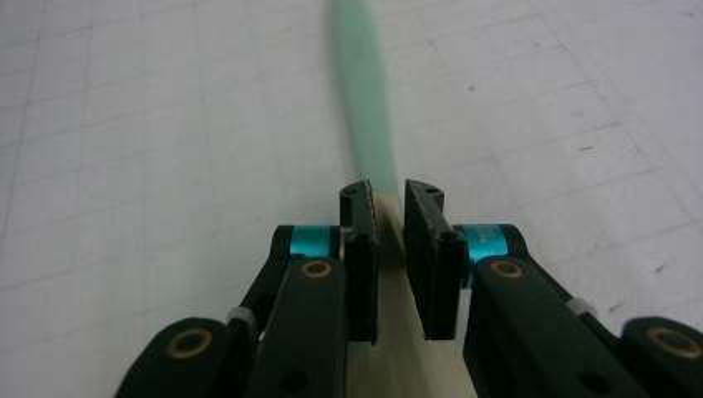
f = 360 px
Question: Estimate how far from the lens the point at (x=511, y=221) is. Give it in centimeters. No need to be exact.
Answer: 11 cm

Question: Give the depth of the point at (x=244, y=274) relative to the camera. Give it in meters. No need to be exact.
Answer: 0.11 m

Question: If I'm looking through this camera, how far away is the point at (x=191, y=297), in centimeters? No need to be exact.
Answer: 11 cm

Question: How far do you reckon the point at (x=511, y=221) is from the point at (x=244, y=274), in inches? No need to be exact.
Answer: 3 in

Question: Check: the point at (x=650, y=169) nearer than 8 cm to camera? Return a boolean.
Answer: False

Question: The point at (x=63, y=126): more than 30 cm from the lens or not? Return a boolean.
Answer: False

